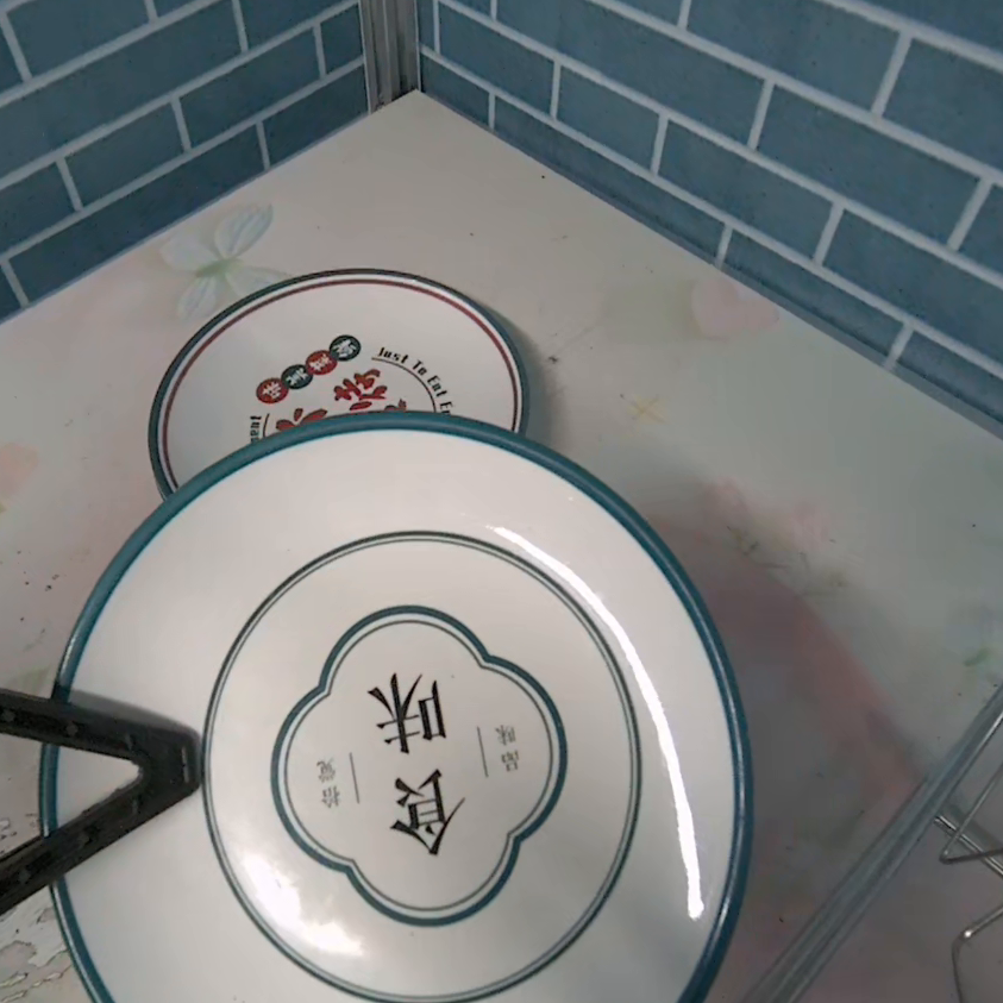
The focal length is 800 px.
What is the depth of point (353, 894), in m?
0.21
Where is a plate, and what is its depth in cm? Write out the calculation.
Location: (394, 948)
Endpoints: (190, 800), (747, 797)
Apparent size = sqrt((747 - 190)^2 + (800 - 797)^2) = 557 px
Real size: about 14.6 cm
Distance from the camera = focal length * real size / apparent size = 800 * 14.6 / 557 = 21.0 cm
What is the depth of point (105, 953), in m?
0.21
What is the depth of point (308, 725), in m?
0.23
